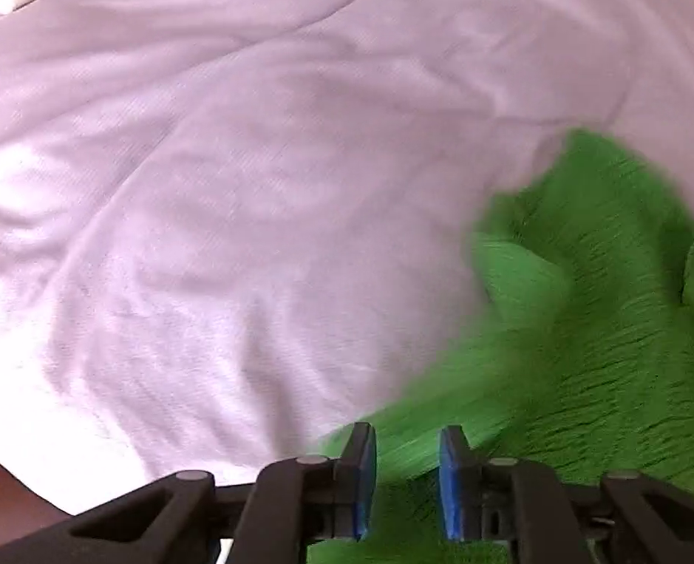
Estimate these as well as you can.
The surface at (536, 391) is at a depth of 32.7 centimeters.
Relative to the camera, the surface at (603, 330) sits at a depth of 36.1 centimeters.
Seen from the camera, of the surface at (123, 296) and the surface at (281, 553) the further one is the surface at (123, 296).
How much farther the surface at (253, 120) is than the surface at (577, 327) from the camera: 5.9 centimeters.
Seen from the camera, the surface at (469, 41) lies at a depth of 50.6 centimeters.
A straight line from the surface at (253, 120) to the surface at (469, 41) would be 24.1 centimeters long.
